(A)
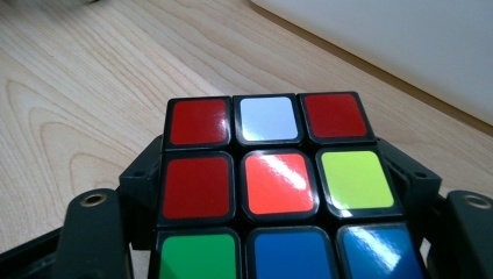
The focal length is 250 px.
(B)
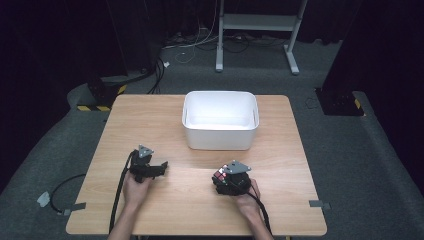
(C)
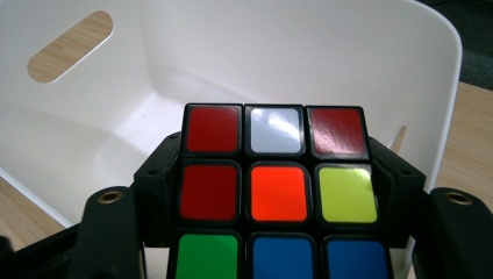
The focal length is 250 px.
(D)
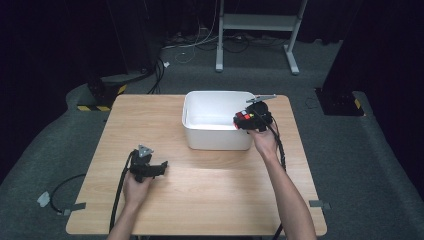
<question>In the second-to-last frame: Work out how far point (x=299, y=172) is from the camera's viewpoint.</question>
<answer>77 mm.</answer>
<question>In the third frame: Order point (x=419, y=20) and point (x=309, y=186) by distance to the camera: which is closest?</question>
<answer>Point (x=309, y=186).</answer>
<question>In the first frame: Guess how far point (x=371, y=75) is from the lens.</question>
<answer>162 mm.</answer>
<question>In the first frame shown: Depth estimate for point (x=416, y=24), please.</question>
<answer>124 mm.</answer>
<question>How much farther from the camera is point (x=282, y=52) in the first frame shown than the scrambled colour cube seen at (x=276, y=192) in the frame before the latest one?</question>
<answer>97 mm.</answer>
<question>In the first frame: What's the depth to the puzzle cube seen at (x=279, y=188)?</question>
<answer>59 mm.</answer>
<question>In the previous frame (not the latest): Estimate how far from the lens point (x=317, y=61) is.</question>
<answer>202 mm.</answer>
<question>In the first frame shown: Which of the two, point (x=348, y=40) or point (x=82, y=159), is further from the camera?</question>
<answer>Point (x=348, y=40).</answer>
